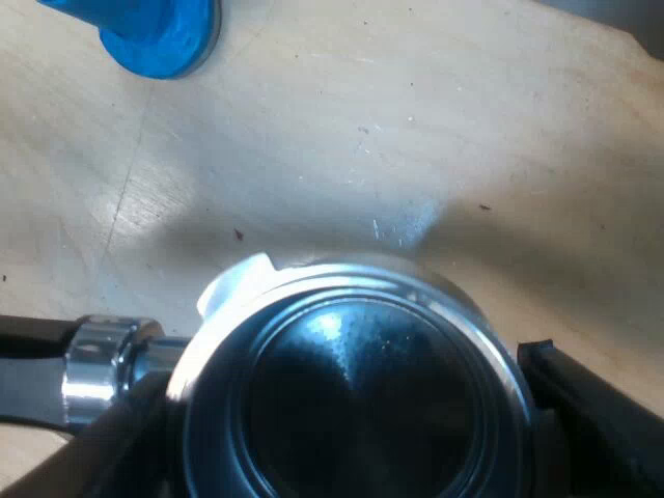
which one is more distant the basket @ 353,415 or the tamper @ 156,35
tamper
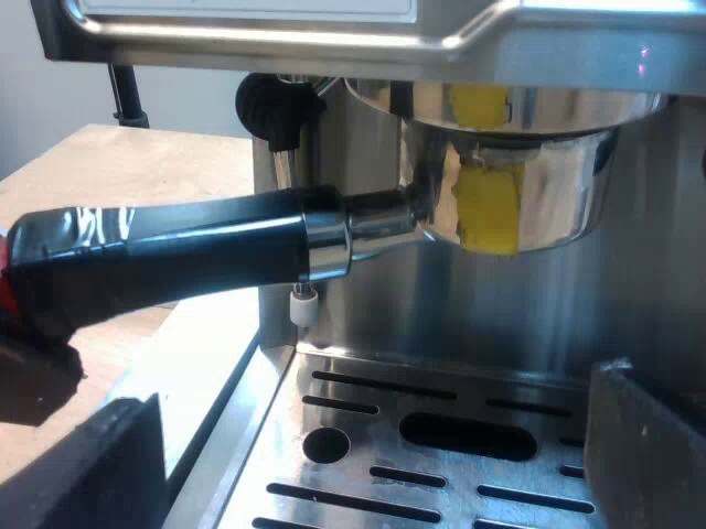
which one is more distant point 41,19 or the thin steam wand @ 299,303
thin steam wand @ 299,303
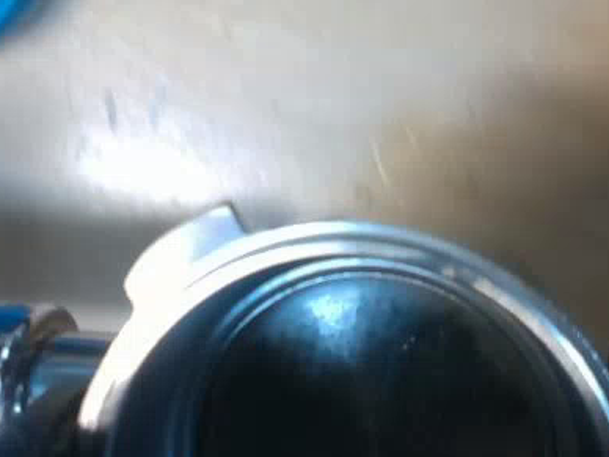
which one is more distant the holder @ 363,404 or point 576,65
point 576,65
